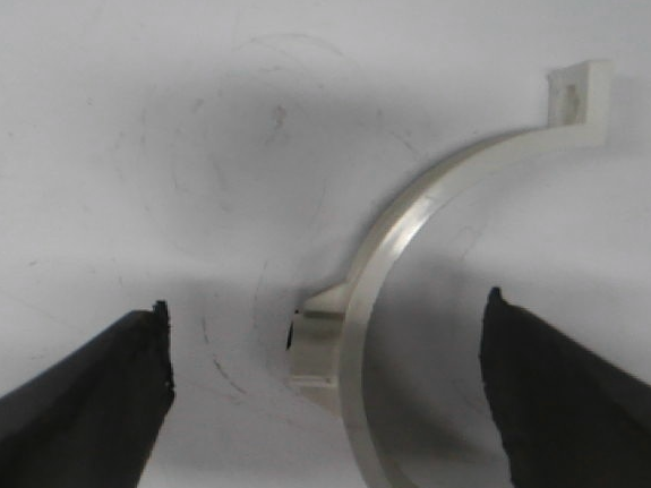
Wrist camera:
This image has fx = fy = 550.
The depth of the surface at (x=51, y=296) is 6.0 in.
As far as I can tell, the surface at (x=16, y=251) is 5.9 in from the camera.
The Euclidean distance from the surface at (x=125, y=403) to the surface at (x=51, y=296) measures 2.7 in.
The distance from the camera to the surface at (x=412, y=152) exceeds that to the surface at (x=125, y=403) by 2.2 in.
Weighing the surface at (x=614, y=276) against the surface at (x=517, y=435) for camera distance, the nearer is the surface at (x=517, y=435).
